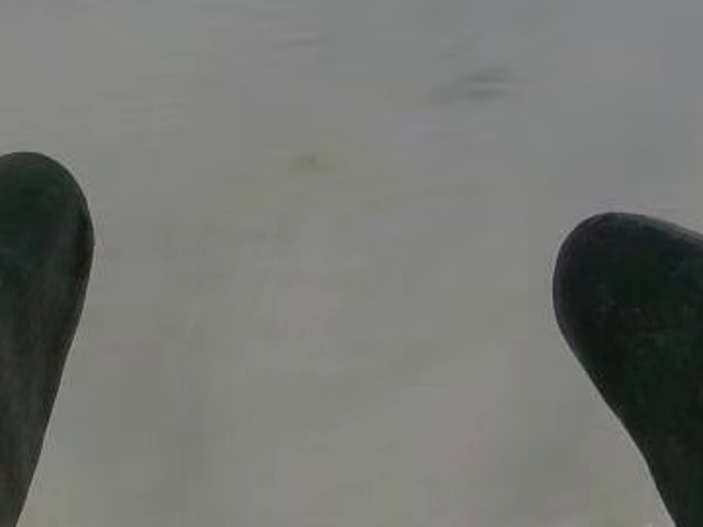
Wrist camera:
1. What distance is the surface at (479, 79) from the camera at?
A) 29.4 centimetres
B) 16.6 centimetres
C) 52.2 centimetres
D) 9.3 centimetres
A
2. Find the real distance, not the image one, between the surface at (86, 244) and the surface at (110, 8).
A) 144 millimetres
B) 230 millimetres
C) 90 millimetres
A
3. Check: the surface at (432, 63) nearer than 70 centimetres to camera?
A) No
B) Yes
B
